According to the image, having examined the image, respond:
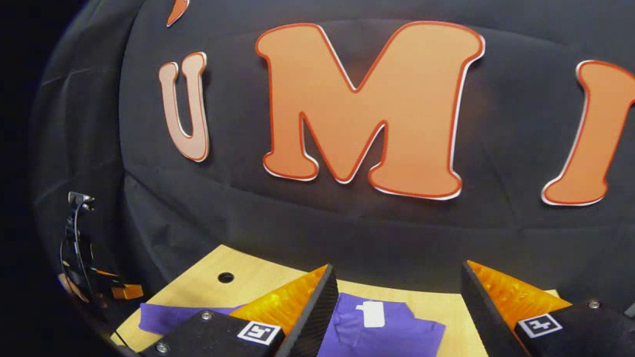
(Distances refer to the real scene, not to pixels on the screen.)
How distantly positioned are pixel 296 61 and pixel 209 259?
2.469 ft

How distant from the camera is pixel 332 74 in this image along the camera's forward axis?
34.2 cm

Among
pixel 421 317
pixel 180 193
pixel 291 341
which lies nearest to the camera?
pixel 291 341

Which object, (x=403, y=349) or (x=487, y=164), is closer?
(x=487, y=164)

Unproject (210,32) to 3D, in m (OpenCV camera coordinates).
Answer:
(-0.258, -0.331, 0.407)

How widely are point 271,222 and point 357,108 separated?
15.09 inches

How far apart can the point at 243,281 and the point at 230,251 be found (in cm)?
17.8

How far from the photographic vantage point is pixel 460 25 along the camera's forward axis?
234 millimetres

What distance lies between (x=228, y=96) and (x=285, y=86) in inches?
5.53

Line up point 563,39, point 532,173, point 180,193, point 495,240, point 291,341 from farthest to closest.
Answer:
point 180,193 → point 495,240 → point 532,173 → point 563,39 → point 291,341

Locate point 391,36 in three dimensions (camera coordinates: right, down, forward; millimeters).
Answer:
(88, -223, 282)

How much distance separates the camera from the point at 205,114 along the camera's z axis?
1.651 ft

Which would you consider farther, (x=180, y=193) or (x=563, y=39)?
(x=180, y=193)

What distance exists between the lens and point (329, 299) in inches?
5.12

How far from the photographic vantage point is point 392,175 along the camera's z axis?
38.4 centimetres

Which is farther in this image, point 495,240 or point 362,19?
point 495,240

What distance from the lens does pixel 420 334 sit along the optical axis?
1.433 feet

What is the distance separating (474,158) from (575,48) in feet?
0.895

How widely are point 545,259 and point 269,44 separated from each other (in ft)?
2.485

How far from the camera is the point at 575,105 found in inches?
7.88

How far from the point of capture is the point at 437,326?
1.470 feet

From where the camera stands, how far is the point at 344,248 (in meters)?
0.548

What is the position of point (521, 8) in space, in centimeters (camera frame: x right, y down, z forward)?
(25.7, -27.6, 17.7)
